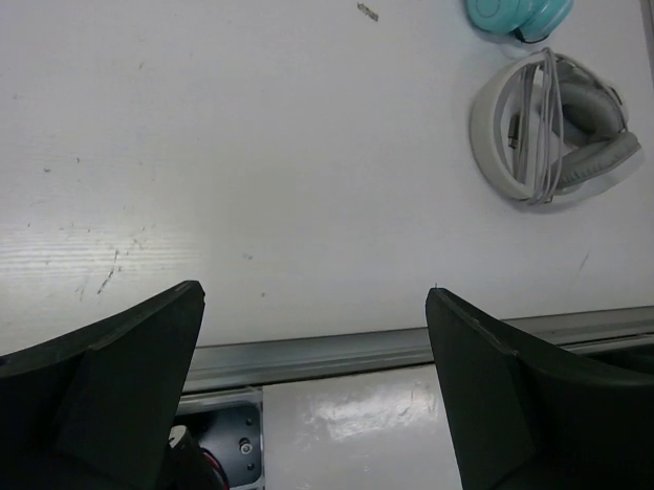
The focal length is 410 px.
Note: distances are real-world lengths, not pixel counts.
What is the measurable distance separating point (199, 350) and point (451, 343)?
315mm

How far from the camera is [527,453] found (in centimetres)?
7.3

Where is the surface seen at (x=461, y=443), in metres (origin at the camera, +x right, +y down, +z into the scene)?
(0.036, 0.054, 0.110)

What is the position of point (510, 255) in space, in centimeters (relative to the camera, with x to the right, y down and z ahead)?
(23.9, 1.4, 53.1)

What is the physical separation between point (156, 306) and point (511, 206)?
0.52 m

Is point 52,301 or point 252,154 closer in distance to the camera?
point 52,301

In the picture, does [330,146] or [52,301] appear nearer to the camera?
[52,301]

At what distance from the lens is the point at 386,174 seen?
0.48 meters

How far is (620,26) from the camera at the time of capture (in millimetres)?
684

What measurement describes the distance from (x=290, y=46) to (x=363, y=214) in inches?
8.01

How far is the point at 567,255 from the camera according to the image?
1.864 ft

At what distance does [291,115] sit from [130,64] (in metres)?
0.16

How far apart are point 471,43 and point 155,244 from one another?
18.94 inches

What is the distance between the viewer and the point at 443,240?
0.50 meters

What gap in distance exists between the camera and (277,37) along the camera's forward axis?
45.2cm

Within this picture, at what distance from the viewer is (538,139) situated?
51.8cm

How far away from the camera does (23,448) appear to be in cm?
6.4

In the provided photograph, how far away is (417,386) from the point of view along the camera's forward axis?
0.45 metres

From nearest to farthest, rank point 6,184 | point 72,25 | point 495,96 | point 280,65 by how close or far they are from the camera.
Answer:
point 6,184
point 72,25
point 280,65
point 495,96

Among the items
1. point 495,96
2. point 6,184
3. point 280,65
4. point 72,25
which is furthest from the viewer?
point 495,96

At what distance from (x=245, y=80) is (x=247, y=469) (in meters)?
0.39

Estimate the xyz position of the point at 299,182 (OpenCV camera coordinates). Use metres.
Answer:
(-0.030, -0.066, 0.440)
